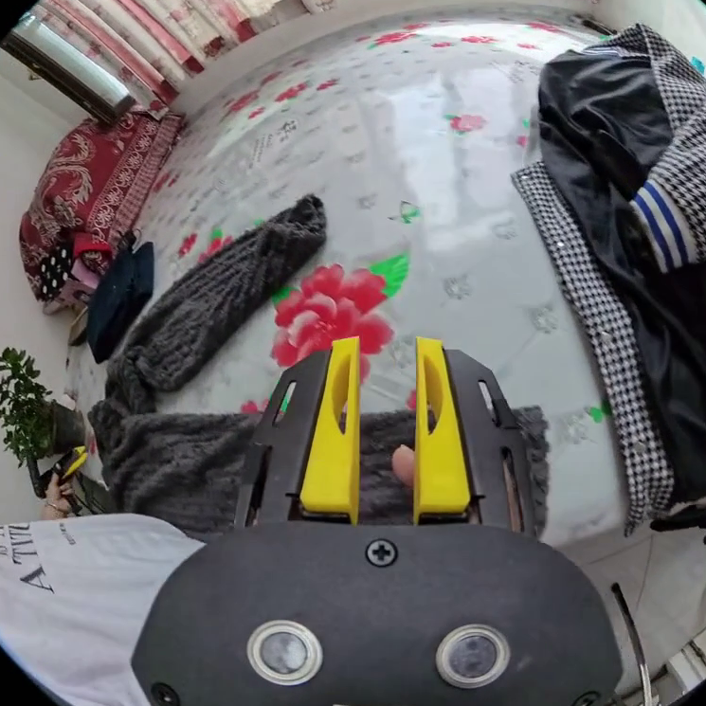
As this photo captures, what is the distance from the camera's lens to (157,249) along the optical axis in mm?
813

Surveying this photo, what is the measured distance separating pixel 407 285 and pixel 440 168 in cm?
27.0

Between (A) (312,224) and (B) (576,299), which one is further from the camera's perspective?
(A) (312,224)

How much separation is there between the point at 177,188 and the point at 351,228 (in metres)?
1.036

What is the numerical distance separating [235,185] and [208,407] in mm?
654

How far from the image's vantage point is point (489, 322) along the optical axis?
0.338 m

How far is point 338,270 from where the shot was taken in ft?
1.495

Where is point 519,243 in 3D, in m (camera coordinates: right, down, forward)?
(0.256, -0.171, 0.341)

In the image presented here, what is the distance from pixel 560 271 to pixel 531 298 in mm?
62

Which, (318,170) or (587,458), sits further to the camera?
(318,170)

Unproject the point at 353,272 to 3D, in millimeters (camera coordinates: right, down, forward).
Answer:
(-1, -137, 443)

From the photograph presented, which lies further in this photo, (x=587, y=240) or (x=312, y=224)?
(x=312, y=224)

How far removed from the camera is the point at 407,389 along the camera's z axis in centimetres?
36.6

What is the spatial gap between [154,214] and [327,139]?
0.932 m

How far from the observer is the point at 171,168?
106.5 centimetres

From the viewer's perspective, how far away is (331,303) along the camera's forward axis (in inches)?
17.53

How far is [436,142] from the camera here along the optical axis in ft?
1.465

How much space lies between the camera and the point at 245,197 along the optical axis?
2.105 feet

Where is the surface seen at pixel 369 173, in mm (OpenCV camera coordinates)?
(28, -378, 489)

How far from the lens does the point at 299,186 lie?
561mm

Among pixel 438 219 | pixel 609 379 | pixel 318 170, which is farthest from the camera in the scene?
pixel 318 170

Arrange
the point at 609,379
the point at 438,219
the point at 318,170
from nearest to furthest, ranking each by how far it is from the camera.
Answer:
the point at 609,379, the point at 438,219, the point at 318,170

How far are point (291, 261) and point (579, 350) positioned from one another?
1.622 ft
